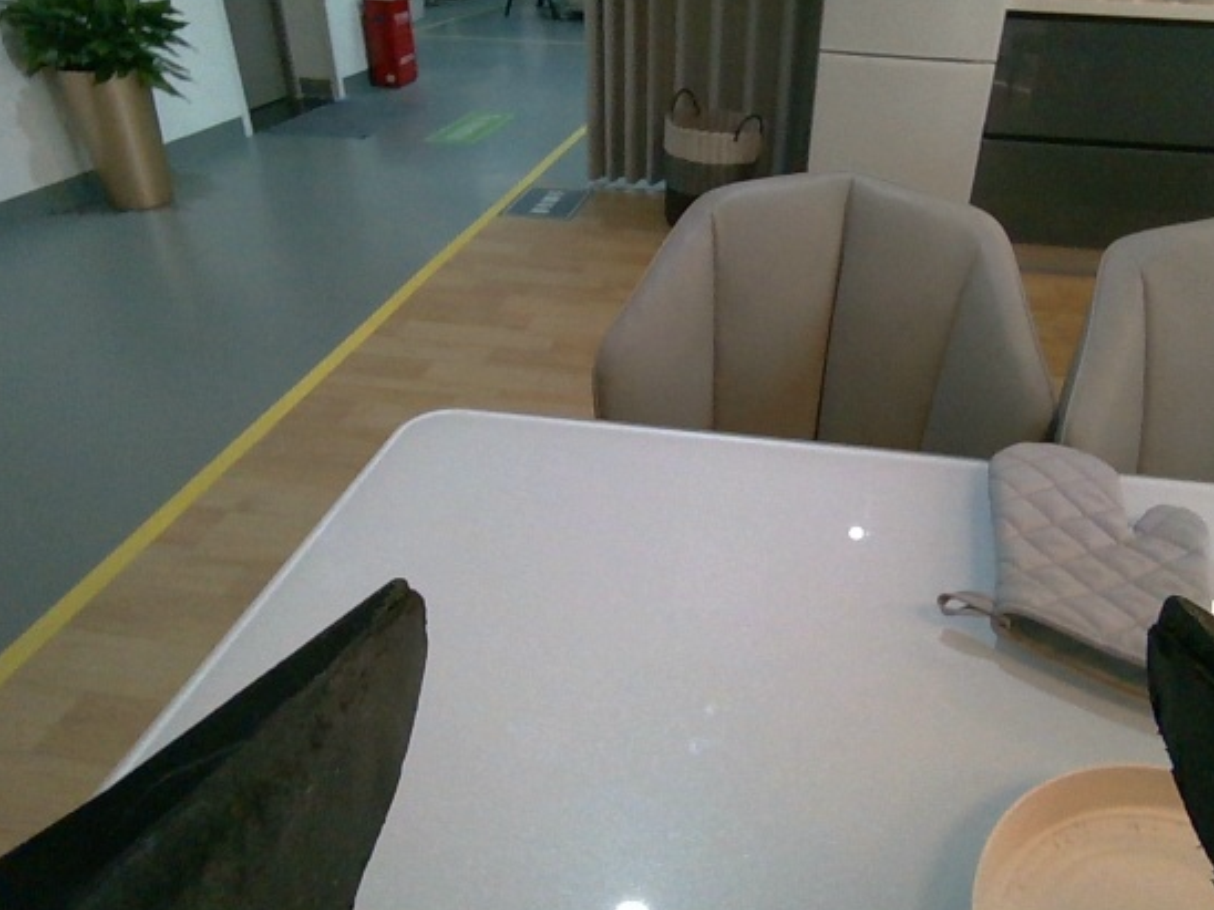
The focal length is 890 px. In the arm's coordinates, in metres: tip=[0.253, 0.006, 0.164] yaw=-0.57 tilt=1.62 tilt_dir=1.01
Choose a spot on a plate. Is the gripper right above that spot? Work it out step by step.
Plate: at (1093, 864)
Where the gripper would land: below the picture
Gap right in the picture ≈ 0.193 m
Gap up in the picture ≈ 0.206 m
Picture right, in the arm's axes = (cos(yaw), sin(yaw)) = (cos(-0.57), sin(-0.57)) = (0.842, -0.540)
Picture up, in the arm's axes = (-sin(yaw), cos(yaw)) = (0.540, 0.842)
Move = gap right × picture right + gap up × picture up = 0.193 × (0.842, -0.540) + 0.206 × (0.540, 0.842) = (0.274, 0.069) m
New position = tip + move = (0.253, 0.006) + (0.274, 0.069) = (0.527, 0.075) m
Length of the move = √(0.274² + 0.069²) = 0.283 m
Lined up (within 0.02 m)? 0.283 ≥ 0.02, so no
